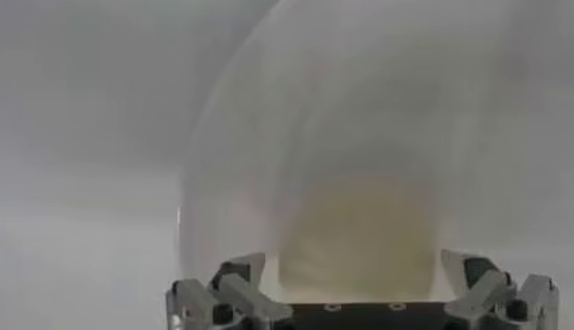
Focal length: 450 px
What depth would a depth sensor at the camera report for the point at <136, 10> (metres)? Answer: 0.236m
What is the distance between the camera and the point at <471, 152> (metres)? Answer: 0.221m
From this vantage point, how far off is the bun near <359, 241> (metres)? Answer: 0.252m
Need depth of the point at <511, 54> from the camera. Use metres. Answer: 0.209m
